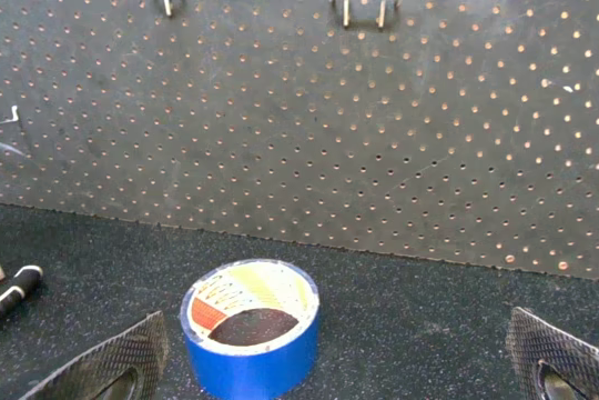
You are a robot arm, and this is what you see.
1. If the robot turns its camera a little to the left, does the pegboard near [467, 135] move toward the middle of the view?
no
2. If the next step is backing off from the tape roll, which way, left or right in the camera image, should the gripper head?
right
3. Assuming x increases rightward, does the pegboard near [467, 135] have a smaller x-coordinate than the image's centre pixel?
no
